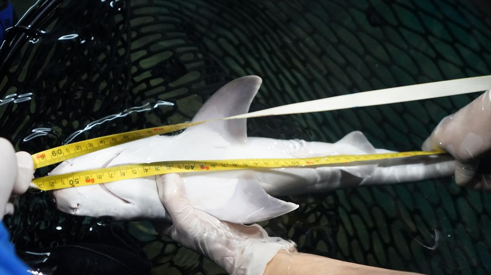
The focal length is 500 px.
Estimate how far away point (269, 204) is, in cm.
49.7
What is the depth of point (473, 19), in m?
0.68
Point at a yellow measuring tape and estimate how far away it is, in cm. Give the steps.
Position in the image: (197, 166)
Edges: (35, 180), (433, 154)
Apparent size = √((433 - 35)² + (180 - 154)²) = 399 px
Real size ≈ 38.0 cm
Distance from the camera = focal length · real size / apparent size = 500 · 38.0 / 399 = 47.6 cm
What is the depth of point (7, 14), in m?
0.58
